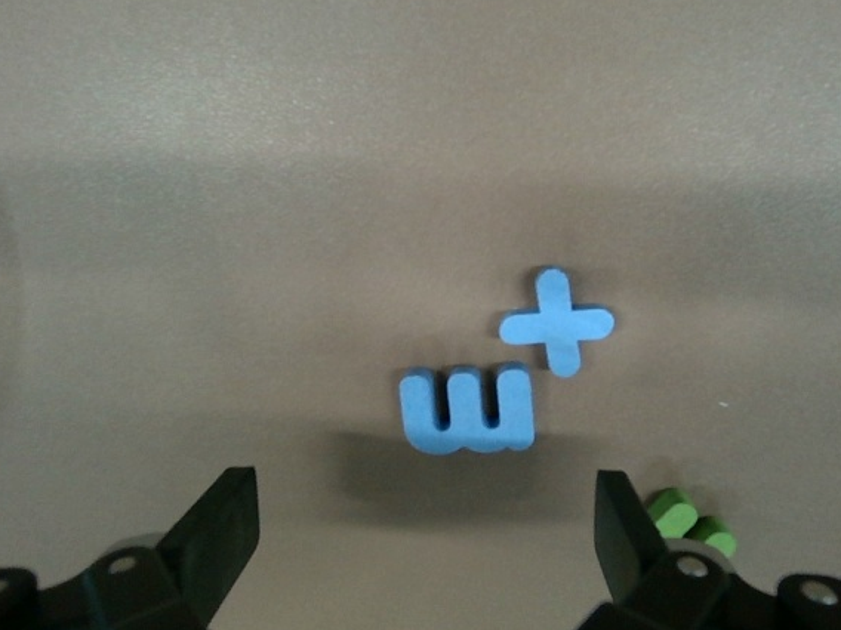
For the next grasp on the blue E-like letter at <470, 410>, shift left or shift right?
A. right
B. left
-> A
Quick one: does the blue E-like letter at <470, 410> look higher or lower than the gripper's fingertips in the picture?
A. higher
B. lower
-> A
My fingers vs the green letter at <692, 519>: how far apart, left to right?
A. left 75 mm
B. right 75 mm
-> B
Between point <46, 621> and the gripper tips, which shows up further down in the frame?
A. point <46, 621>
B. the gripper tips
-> A
